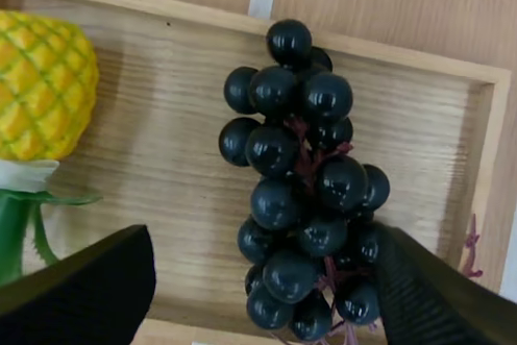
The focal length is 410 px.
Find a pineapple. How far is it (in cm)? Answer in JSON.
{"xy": [35, 71], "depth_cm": 15.5}
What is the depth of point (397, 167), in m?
0.214
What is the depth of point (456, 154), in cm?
21.5
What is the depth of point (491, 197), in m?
0.225
